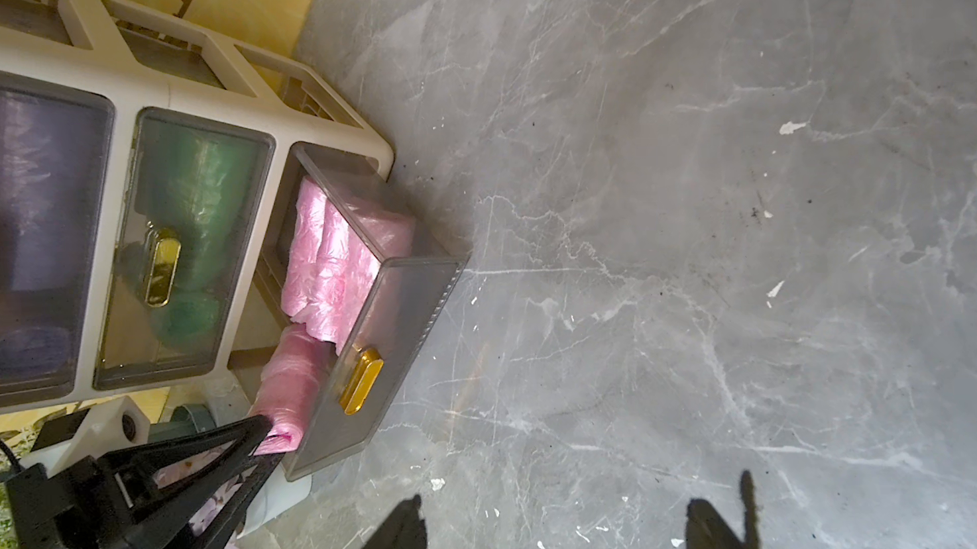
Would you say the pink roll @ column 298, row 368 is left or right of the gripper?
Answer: left
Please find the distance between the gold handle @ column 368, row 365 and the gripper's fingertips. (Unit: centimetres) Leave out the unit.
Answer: 22.4
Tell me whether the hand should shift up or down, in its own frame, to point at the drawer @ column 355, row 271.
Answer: down
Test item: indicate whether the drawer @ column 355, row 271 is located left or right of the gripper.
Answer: left
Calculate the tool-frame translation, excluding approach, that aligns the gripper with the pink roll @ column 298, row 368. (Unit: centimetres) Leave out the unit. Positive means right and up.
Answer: -17.0, -10.5
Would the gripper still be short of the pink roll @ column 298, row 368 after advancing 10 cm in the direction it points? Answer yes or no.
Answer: yes
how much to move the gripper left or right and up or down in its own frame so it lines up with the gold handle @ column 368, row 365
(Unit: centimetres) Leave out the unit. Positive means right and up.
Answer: -11.5, -9.2
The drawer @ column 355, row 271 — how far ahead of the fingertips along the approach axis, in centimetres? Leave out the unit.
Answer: 20.6
